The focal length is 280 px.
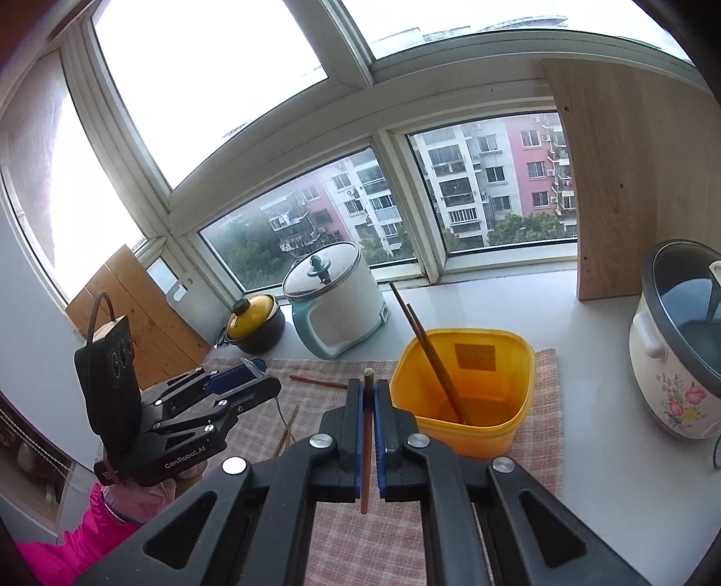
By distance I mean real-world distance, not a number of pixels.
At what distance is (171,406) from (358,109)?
1.555 ft

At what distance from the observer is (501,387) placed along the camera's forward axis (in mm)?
327

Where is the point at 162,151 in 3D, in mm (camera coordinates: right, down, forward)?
(-564, -459, 527)

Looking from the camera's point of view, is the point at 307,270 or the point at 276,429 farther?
the point at 307,270

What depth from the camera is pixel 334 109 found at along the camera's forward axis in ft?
1.205

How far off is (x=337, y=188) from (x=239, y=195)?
8.99 inches

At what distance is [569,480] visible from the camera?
0.720 feet

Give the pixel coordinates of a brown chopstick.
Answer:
(366,445)

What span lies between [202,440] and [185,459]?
1.9 cm

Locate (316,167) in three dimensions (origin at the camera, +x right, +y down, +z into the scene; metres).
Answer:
(-0.095, -0.303, 0.511)

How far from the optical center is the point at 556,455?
24.8 centimetres

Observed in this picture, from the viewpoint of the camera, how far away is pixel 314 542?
0.290 meters

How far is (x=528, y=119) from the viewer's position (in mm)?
329

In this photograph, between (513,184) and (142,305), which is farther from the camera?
(142,305)

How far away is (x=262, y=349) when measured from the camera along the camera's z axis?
66.0 cm

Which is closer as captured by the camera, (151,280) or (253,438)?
(253,438)

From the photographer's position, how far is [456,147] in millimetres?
419

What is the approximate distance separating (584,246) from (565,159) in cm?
18.0
